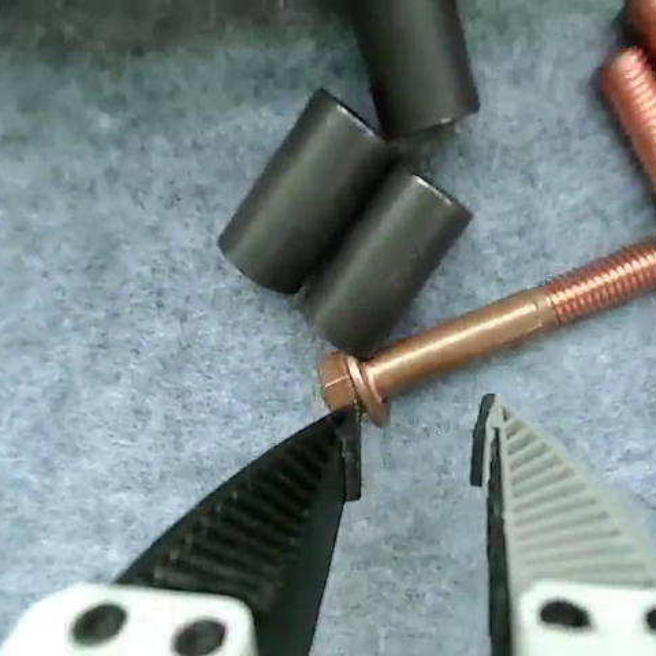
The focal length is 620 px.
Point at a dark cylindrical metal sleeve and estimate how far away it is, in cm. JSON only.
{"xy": [328, 164], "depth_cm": 10.0}
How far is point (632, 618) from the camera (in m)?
0.071
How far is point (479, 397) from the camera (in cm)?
12.8
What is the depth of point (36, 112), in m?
0.109
